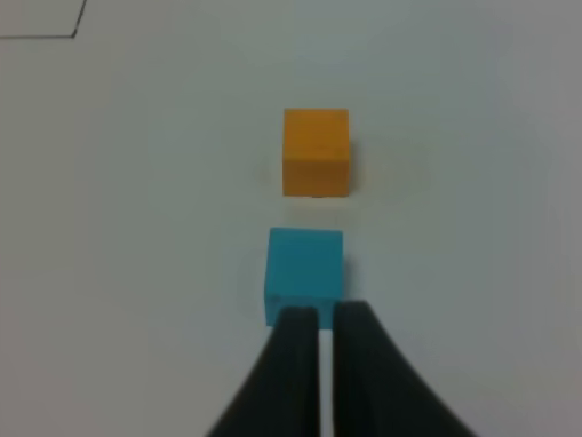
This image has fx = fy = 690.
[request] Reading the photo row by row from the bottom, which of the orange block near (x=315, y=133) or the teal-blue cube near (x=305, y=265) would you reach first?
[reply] the teal-blue cube
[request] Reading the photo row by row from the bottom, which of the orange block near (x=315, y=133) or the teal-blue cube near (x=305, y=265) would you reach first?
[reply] the teal-blue cube
